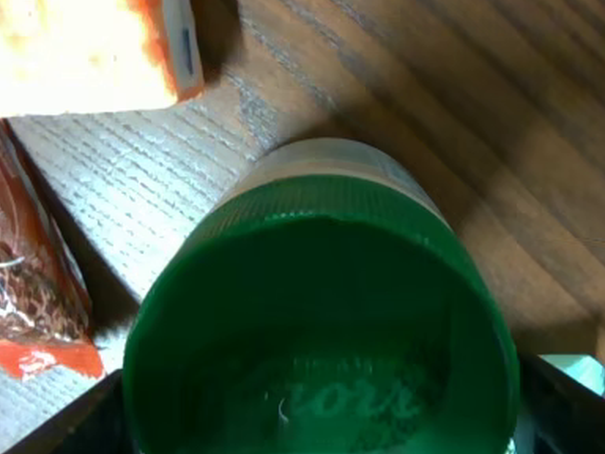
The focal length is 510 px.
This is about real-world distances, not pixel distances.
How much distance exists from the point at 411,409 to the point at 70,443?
5.3cm

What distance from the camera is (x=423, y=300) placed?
0.262 feet

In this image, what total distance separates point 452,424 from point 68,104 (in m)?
0.11

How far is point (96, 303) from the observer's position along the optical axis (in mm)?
176

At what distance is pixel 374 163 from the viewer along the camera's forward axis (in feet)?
0.42

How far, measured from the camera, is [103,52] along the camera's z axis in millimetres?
117

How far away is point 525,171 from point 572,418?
97mm

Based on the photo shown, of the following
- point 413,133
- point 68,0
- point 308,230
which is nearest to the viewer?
point 308,230

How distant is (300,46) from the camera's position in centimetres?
14.7

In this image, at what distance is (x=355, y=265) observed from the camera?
0.258 feet

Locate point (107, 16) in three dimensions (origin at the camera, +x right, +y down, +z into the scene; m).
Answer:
(-0.044, -0.047, 0.114)

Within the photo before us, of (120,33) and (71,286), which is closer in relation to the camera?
(120,33)

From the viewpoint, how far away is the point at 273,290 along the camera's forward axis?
81 mm

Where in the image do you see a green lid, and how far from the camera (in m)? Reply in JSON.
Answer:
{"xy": [319, 361], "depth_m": 0.085}

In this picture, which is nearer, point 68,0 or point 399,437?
point 399,437

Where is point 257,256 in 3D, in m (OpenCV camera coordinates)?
(-0.007, 0.004, 0.078)

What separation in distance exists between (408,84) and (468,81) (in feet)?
0.06

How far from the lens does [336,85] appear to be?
0.15 meters
